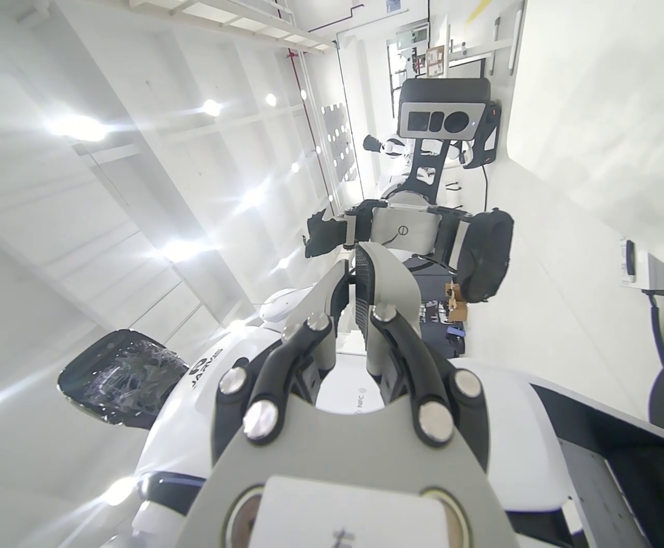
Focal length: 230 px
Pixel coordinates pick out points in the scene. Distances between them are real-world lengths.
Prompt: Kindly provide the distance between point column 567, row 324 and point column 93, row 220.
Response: Approximately 4.48 meters.

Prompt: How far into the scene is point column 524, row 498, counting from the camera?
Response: Approximately 0.27 meters.

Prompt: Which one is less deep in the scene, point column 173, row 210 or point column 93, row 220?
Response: Point column 93, row 220.

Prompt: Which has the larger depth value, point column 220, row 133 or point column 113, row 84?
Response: Point column 220, row 133.

